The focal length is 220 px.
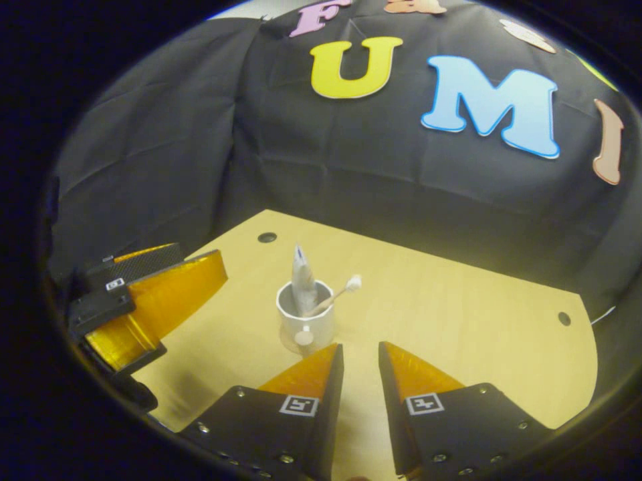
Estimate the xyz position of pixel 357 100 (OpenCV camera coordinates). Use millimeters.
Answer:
(77, -445, 474)

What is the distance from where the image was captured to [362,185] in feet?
1.899

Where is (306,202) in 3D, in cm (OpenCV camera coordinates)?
(-5.2, -14.9, 72.7)

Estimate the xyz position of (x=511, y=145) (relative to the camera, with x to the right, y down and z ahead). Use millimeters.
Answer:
(404, -253, 289)

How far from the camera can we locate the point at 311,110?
1.858 ft

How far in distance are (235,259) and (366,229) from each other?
0.384 m

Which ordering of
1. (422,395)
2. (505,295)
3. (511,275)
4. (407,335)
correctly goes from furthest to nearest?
(511,275) > (505,295) > (407,335) > (422,395)

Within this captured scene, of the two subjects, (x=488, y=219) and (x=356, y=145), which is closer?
(x=488, y=219)

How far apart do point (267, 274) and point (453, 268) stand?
44.8 centimetres

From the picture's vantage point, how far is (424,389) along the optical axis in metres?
0.069

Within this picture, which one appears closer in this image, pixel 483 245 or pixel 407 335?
pixel 407 335

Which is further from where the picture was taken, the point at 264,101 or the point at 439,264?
the point at 264,101

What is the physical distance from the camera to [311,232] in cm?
60.4

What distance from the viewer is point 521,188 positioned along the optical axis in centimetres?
31.4

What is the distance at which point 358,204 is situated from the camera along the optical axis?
2.011ft

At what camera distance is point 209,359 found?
0.277 metres

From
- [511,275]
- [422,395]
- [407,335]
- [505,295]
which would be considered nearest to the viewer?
[422,395]

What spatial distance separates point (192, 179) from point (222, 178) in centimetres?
16.6

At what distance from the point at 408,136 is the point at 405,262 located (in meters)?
0.363

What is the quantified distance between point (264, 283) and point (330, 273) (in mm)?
143

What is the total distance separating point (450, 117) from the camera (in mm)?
357

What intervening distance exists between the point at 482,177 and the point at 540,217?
0.191 meters

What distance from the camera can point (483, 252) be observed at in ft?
1.437
